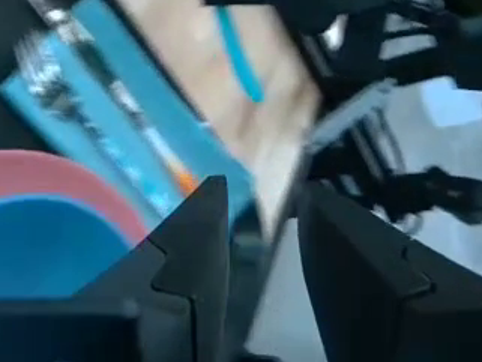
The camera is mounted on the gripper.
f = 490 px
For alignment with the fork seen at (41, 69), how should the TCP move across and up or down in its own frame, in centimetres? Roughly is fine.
The alignment correction needed for the fork seen at (41, 69) in the gripper frame is 14 cm to the left and 3 cm down.
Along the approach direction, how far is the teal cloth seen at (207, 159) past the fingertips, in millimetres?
319 mm more.
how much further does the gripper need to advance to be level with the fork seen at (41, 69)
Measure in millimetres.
The fork seen at (41, 69) is 233 mm ahead.
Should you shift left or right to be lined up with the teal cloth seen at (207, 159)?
The answer is left.
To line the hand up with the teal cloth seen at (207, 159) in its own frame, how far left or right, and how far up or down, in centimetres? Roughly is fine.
Shift 2 cm to the left and 14 cm down.
